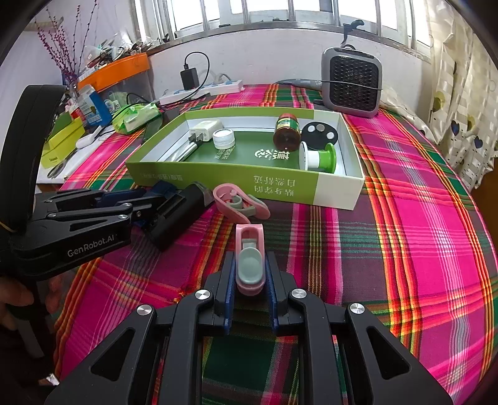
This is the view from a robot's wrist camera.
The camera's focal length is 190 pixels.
Measured across, the pink clip near <237, 206> comes to 2.4cm.
Measured end to end, the pink clip near <237, 206> is approximately 4.4cm.
The distance of the green box near <338, 190> from the pink clip near <237, 206> is about 8.1cm.
